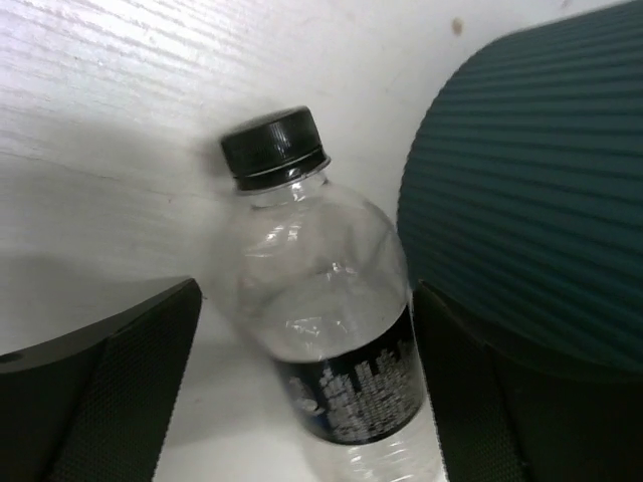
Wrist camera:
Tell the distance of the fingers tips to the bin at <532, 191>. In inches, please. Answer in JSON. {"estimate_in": 3.3}
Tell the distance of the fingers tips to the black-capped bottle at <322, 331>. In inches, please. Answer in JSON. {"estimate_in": 1.3}
